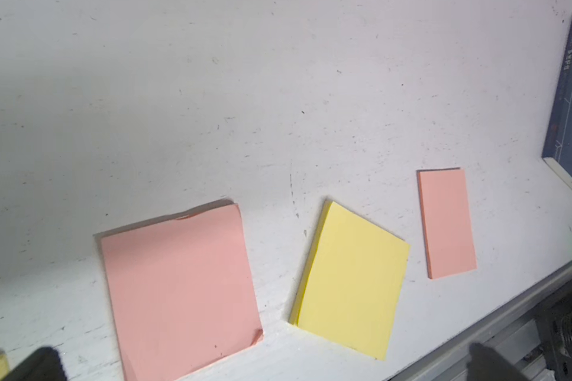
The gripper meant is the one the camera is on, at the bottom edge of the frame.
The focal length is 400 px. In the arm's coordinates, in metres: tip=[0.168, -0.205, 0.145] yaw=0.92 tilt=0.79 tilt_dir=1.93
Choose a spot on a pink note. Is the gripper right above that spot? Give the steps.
Pink note: at (180, 278)
Where the gripper would land: (158, 286)
Offset right in the picture ≈ 0.012 m
Offset up in the picture ≈ 0.003 m
Picture right, in the arm's axes = (cos(yaw), sin(yaw)) = (cos(0.92), sin(0.92)) = (0.606, 0.796)
Picture up, in the arm's axes = (-sin(yaw), cos(yaw)) = (-0.796, 0.606)
Move = offset right × picture right + offset up × picture up = 0.012 × (0.606, 0.796) + 0.003 × (-0.796, 0.606) = (0.005, 0.011) m
Target = tip + move = (0.168, -0.205) + (0.005, 0.011) = (0.173, -0.194) m
Distance to move = √(0.005² + 0.011²) = 0.012 m
Lined up (within 0.02 m)? 0.012 < 0.02, so yes
